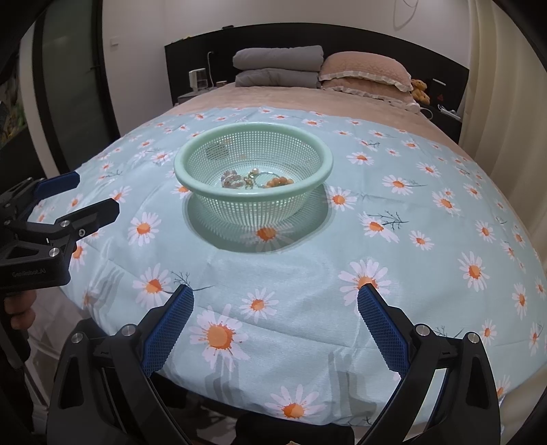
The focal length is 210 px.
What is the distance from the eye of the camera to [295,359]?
164 millimetres

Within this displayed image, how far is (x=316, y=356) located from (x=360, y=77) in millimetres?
1541

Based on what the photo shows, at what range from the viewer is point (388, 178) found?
1.116ft

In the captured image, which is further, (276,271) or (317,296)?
(276,271)

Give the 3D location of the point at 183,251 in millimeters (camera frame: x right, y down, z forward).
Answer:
(-110, 29, 242)

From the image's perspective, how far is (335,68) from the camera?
108.2cm

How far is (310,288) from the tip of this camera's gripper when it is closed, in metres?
0.089

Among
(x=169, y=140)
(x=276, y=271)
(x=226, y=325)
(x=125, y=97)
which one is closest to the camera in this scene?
(x=226, y=325)

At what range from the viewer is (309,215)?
0.917 ft

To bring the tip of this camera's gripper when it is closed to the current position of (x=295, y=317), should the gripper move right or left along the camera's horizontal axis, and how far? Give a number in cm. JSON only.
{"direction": "right", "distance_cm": 2.1}

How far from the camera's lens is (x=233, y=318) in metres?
0.191

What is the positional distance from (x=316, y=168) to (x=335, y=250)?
4.80 inches

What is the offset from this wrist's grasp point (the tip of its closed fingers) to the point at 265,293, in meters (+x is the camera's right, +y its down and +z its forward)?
(-0.008, 0.030, 0.077)

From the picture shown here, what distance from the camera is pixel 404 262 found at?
0.218 meters

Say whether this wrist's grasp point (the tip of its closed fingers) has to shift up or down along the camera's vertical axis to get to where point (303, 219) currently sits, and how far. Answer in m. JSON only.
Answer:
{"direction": "up", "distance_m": 0.047}

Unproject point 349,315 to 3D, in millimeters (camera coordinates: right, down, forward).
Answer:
(76, 86, 184)

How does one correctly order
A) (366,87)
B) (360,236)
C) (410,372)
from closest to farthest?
(410,372)
(360,236)
(366,87)

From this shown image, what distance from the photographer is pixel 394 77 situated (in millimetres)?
940

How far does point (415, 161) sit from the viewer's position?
1.316ft

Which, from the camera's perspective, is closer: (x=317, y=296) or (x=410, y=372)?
(x=410, y=372)

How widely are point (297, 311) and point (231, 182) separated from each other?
0.225 meters

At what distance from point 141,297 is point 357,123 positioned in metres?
0.702

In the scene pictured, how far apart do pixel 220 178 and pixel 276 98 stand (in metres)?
0.736

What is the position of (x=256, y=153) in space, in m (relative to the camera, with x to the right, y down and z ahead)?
(-0.028, -0.133, 0.357)

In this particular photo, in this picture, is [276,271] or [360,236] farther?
[360,236]

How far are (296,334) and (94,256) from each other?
0.313 meters

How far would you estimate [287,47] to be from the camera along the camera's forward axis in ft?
4.203
